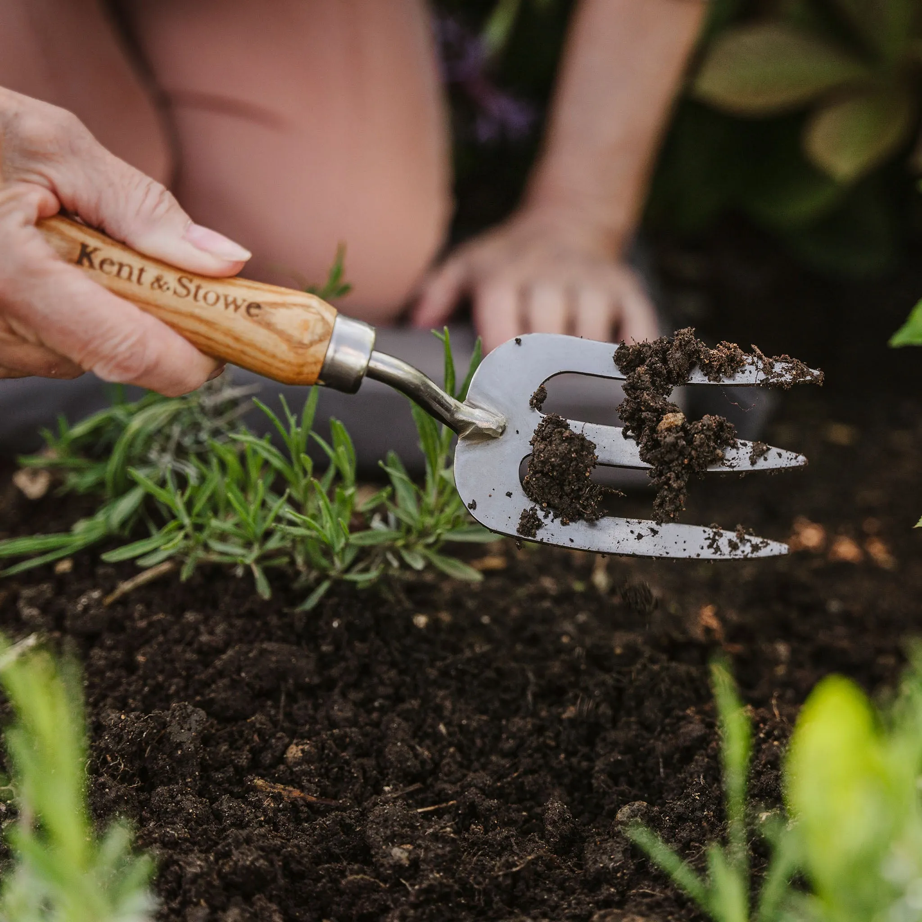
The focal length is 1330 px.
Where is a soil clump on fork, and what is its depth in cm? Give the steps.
Pixel: (666, 416)
Edge pixels: (653, 506), (723, 342)
Size in pixels = √((723 − 653)² + (506 − 342)²) = 178 px
True size ≈ 6.6 cm
Distance = focal length × true size ÷ size in pixels = 1330 × 6.6 ÷ 178 = 49.3 cm
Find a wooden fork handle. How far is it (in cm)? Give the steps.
Pixel: (210, 305)
Edge pixels: (39, 228), (359, 377)
Size in pixels = √((359 − 39)² + (377 − 228)²) = 353 px
True size ≈ 12.5 cm
Distance = focal length × true size ÷ size in pixels = 1330 × 12.5 ÷ 353 = 47.1 cm
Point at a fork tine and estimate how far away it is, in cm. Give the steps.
Pixel: (657, 540)
Edge pixels: (540, 531), (786, 549)
Size in pixels = √((786 − 540)² + (549 − 531)²) = 247 px
True size ≈ 9.3 cm
Distance = focal length × true size ÷ size in pixels = 1330 × 9.3 ÷ 247 = 50.1 cm
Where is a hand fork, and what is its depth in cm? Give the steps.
Pixel: (476, 421)
Edge pixels: (44, 233), (785, 549)
Size in pixels = √((785 − 44)² + (549 − 233)²) = 806 px
True size ≈ 29.4 cm
Distance = focal length × true size ÷ size in pixels = 1330 × 29.4 ÷ 806 = 48.5 cm
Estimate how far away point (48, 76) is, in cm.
63.2
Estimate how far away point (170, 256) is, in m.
0.472
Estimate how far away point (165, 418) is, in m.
0.585
